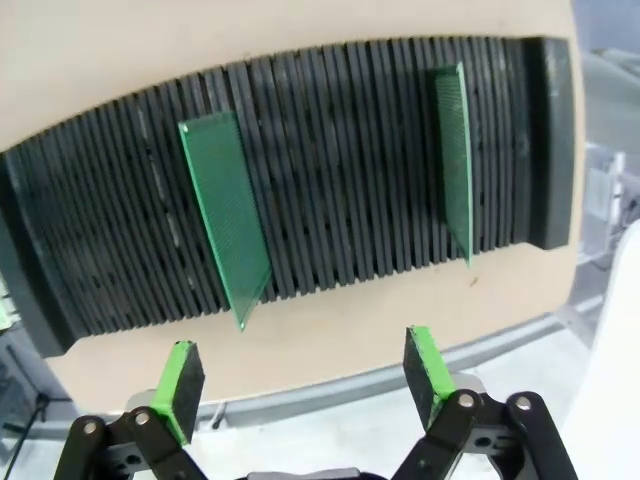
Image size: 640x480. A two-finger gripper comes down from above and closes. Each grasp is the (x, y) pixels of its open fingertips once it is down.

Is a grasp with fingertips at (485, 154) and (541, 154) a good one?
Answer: No

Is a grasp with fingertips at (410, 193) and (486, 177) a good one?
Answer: Yes

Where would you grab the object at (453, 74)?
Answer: [[426, 166], [472, 160]]

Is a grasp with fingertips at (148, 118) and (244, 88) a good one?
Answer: No

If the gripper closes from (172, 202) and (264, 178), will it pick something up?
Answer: Yes

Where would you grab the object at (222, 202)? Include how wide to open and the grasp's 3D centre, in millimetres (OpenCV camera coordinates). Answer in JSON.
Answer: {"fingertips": [[193, 225], [257, 205]], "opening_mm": 40, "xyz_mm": [-56, -19, 206]}

